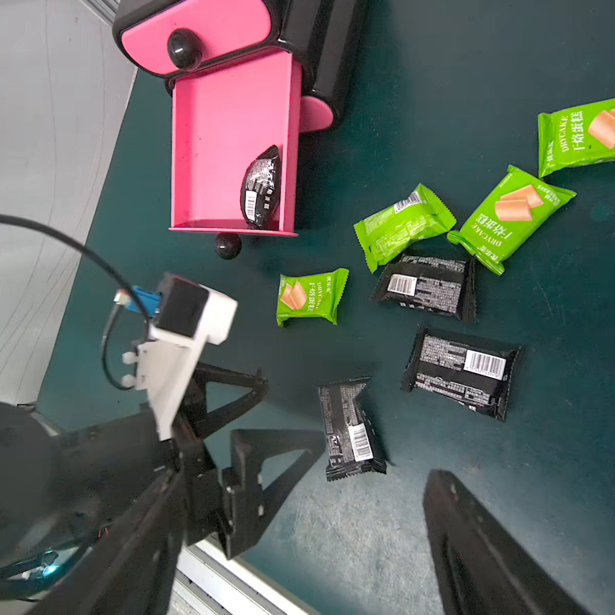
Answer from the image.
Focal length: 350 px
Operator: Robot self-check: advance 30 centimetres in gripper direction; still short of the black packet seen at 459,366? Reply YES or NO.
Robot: NO.
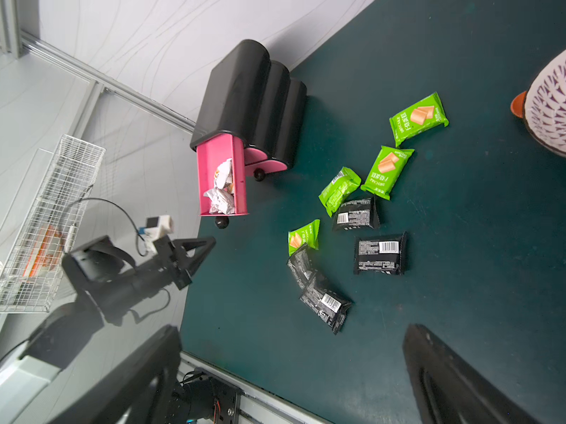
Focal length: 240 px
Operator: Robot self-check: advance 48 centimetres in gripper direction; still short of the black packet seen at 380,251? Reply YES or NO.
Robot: NO.
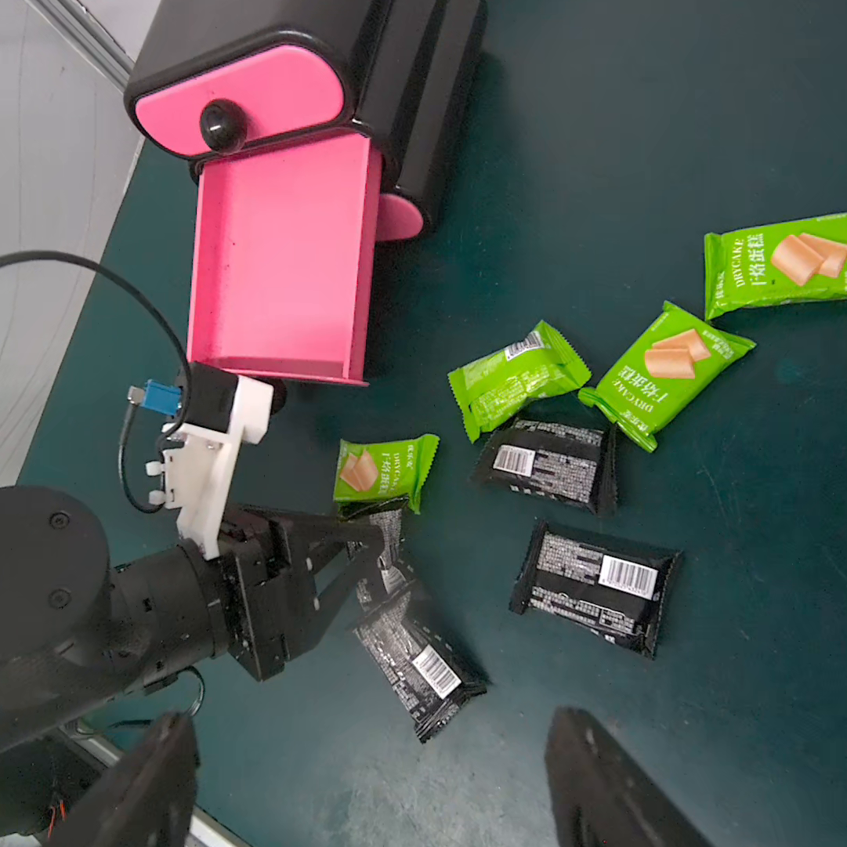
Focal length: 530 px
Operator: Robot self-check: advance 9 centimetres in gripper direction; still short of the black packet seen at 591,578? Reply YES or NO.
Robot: YES.
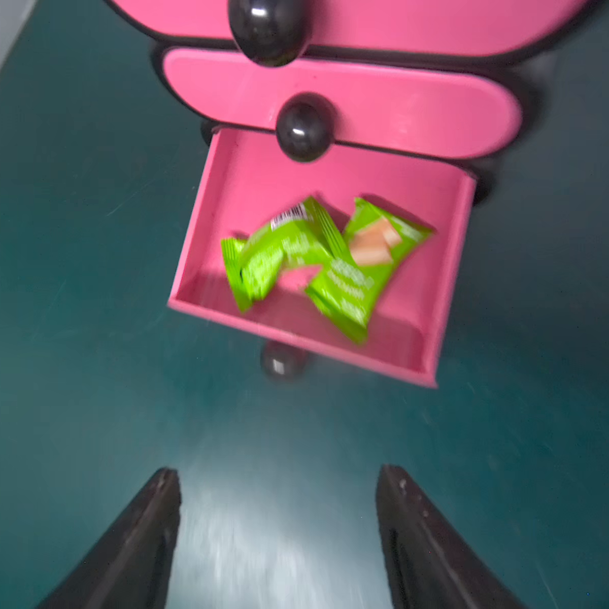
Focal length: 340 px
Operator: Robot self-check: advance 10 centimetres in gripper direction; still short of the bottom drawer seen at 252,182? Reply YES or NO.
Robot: YES.
